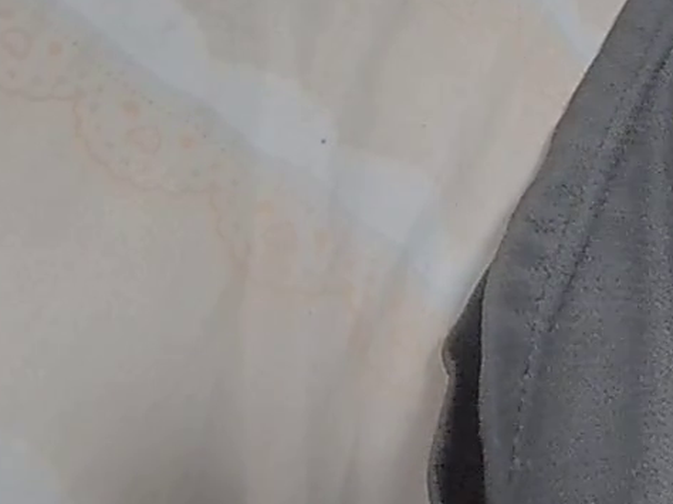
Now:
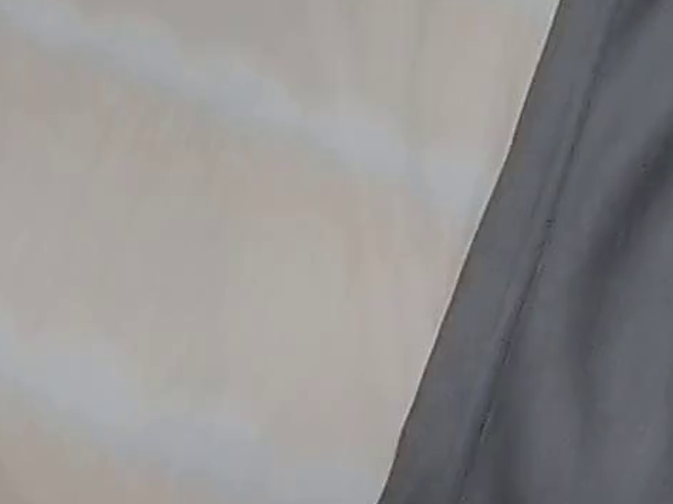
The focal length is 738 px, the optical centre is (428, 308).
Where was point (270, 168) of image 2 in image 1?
[151, 140]
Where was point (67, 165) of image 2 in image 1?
out of view
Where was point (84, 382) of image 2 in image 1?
out of view
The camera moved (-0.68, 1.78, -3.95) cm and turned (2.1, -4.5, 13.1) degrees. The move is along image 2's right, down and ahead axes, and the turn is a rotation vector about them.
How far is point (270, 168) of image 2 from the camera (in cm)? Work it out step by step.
Same point in image 1: (151, 140)
Lens distortion: too large to triangulate
Estimated depth ≈ 16.4 cm
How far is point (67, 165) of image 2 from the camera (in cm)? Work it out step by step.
Same point in image 1: out of view, so can't triangulate
Estimated depth ≈ 15.1 cm
